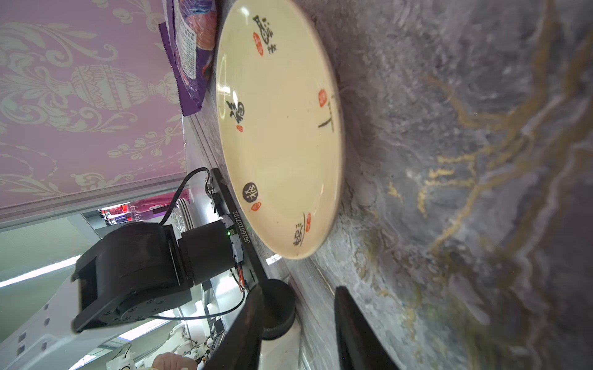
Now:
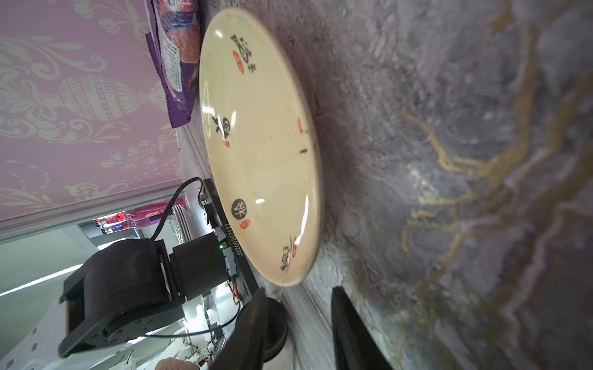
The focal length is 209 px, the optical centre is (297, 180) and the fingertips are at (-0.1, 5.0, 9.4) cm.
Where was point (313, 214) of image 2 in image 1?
[331, 186]
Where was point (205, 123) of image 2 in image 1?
[220, 106]
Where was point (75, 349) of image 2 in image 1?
[88, 326]
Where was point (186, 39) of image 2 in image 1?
[204, 24]
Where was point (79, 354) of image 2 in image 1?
[91, 331]
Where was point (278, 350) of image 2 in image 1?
[285, 329]
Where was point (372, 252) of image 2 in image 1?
[388, 218]
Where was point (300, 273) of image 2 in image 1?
[314, 243]
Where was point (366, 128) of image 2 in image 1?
[387, 96]
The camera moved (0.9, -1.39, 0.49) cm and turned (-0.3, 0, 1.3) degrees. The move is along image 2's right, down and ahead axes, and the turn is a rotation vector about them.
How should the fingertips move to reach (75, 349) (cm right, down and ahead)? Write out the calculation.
Match in image 1: (88, 326)
Lens distortion: small
With the camera's turn undone = (88, 326) rotated by (0.3, 0, -1.3) degrees = (92, 329)
Shift in y = 329 − 349 = -20 px
Pixels from centre = 329 − 180 = 149 px
Depth = (focal length × move down − pixels from centre × move ahead) ÷ shift = (209 × (-1.39) − 149 × 0.49) ÷ (-20) = (-290.51 − 73.01) ÷ (-20) = -363.52 ÷ (-20) = 18.2 cm
Right of the camera ≈ -19.4 cm
Down from the camera ≈ 13.9 cm
Offset = (right, down, depth) − fingertips = (-19.4, 13.9, 18.2) − (-0.1, 5.0, 9.4) = (-19.3, 8.9, 8.8) cm
Is that point where the fingertips would close? no
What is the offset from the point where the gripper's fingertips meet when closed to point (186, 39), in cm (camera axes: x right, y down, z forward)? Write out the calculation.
Match in image 1: (204, 24)
Lens distortion: small, but non-square pixels can throw off triangulation
Estimated depth ≈ 16.7 cm
Right of the camera ≈ -9.0 cm
Down from the camera ≈ -10.6 cm
Offset = (right, down, depth) − fingertips = (-9.0, -10.6, 16.7) − (-0.1, 5.0, 9.4) = (-8.9, -15.6, 7.3) cm
Is that point where the fingertips would close? no
